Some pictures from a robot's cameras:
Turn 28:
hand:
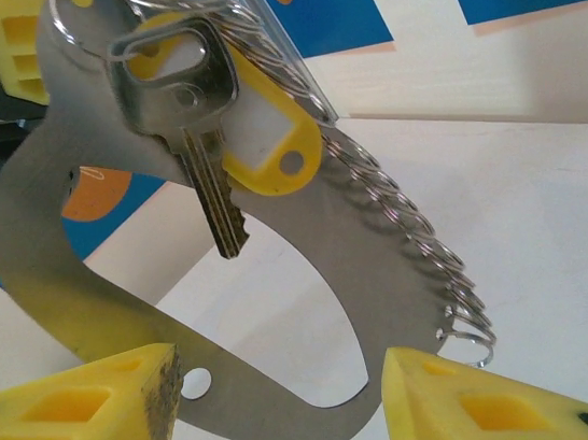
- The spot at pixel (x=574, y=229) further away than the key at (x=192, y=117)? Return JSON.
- {"result": true}
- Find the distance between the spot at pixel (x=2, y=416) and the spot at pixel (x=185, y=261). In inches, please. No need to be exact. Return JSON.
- {"result_in": 31}
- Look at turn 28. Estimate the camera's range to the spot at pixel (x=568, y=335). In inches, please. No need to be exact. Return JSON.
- {"result_in": 13}
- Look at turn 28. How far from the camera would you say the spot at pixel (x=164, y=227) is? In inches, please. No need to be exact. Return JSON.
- {"result_in": 31}
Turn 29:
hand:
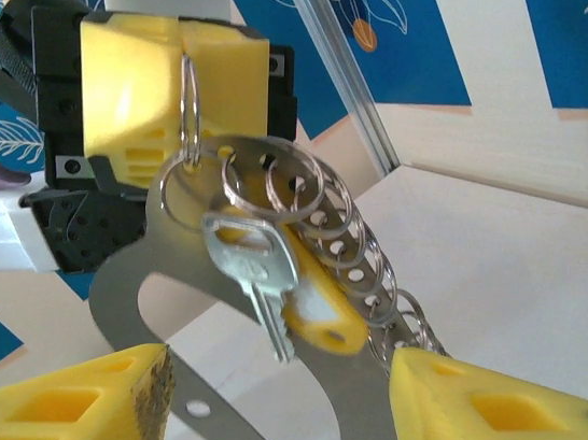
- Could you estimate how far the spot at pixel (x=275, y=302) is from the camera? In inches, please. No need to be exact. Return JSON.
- {"result_in": 4}
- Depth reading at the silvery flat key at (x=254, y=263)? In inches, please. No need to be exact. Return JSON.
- {"result_in": 4}
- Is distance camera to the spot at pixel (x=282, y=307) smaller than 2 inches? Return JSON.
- {"result": false}
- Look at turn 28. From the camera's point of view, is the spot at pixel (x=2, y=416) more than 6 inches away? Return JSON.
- {"result": false}
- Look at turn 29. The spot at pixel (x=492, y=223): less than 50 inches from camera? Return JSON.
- {"result": true}
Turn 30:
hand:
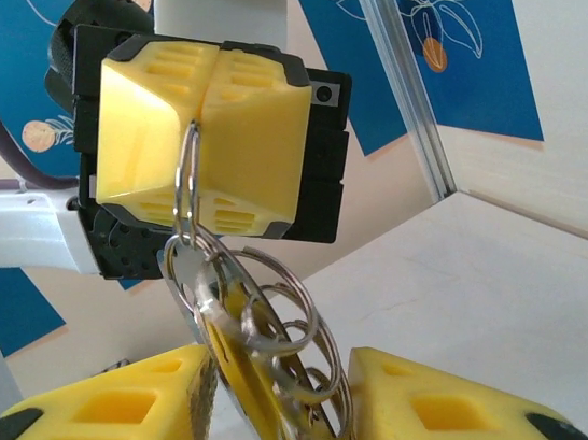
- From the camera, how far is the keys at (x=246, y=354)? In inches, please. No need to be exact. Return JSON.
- {"result_in": 3}
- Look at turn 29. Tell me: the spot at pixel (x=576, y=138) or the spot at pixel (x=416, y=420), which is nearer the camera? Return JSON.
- {"result": "spot at pixel (x=416, y=420)"}
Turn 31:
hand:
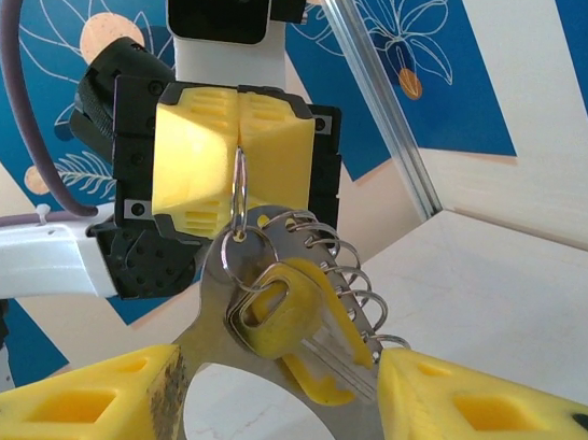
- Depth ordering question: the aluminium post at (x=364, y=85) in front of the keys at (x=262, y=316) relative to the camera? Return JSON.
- {"result": false}
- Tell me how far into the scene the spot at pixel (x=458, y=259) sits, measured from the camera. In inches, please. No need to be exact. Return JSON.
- {"result_in": 28}
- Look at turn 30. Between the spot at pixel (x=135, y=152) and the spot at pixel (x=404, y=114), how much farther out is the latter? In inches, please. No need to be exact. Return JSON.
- {"result_in": 29}
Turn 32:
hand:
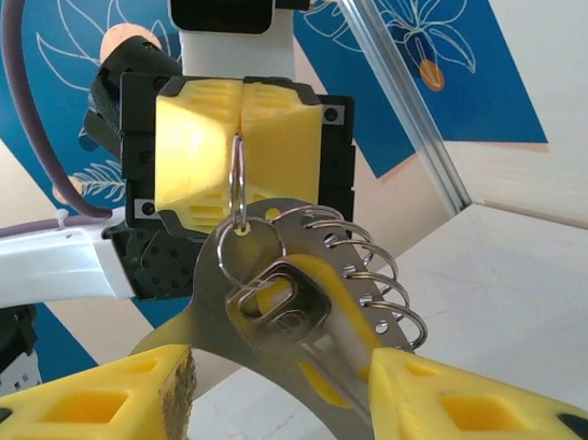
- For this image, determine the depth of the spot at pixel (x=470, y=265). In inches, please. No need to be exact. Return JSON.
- {"result_in": 27}
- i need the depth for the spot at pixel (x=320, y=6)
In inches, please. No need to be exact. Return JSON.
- {"result_in": 30}
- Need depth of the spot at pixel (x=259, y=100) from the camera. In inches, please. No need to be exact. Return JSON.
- {"result_in": 5}
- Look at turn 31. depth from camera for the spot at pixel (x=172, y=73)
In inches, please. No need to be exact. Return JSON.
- {"result_in": 10}
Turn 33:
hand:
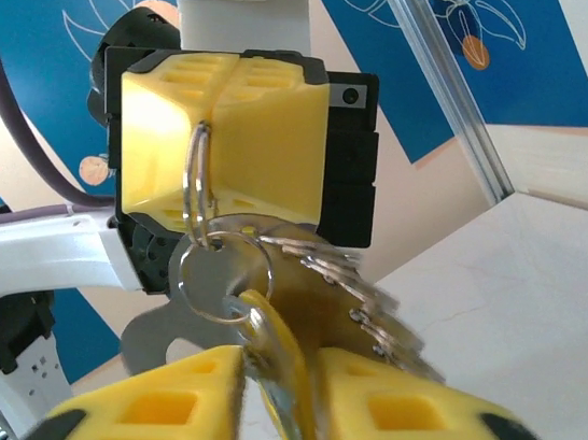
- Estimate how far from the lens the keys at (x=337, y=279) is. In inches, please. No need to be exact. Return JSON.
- {"result_in": 3}
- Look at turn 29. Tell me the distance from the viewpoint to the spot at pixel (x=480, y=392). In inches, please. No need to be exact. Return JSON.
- {"result_in": 3}
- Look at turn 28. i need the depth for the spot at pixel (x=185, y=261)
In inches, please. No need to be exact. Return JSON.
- {"result_in": 32}
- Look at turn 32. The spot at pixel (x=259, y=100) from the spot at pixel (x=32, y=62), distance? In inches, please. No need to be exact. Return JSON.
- {"result_in": 28}
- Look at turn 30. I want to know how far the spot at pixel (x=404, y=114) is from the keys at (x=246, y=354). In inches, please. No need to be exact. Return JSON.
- {"result_in": 32}
